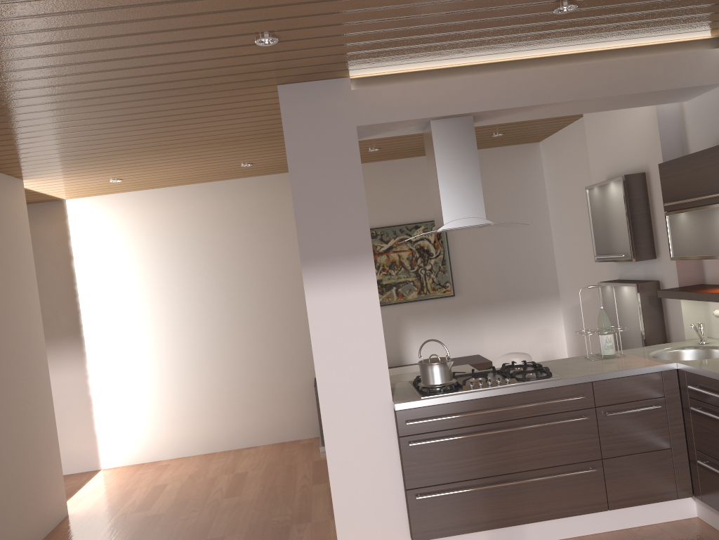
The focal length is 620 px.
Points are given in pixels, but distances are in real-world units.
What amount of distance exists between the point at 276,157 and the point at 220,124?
142cm

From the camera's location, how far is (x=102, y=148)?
4.29 metres

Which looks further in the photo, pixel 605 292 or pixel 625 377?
pixel 605 292

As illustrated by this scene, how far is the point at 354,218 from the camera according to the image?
3.42 meters

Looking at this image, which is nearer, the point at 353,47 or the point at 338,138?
the point at 353,47

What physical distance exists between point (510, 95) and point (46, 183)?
153 inches

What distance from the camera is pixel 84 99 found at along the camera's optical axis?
3201 millimetres

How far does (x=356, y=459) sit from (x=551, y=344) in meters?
3.69

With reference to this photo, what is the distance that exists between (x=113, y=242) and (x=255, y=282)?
146cm

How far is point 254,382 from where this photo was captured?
20.7ft

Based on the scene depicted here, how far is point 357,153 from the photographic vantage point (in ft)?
11.2

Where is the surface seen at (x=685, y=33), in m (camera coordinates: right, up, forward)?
(1.80, 1.30, 3.43)

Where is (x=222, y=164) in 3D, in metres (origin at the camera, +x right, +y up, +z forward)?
(-1.19, 0.92, 5.42)

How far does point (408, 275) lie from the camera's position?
20.9 feet

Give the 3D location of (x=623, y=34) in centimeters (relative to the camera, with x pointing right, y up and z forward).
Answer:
(140, 125, 330)

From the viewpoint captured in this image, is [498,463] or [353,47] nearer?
[353,47]

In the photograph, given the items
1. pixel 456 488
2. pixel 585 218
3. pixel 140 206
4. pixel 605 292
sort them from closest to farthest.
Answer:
pixel 456 488, pixel 605 292, pixel 585 218, pixel 140 206

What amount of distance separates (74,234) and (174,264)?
3.33 ft

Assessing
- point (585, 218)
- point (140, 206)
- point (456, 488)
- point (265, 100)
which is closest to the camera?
point (456, 488)

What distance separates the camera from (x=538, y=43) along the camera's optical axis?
3.26 meters

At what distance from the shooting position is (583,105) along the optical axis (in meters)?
3.68

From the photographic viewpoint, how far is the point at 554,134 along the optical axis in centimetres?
610

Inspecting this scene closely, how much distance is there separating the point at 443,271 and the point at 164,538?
3577 millimetres
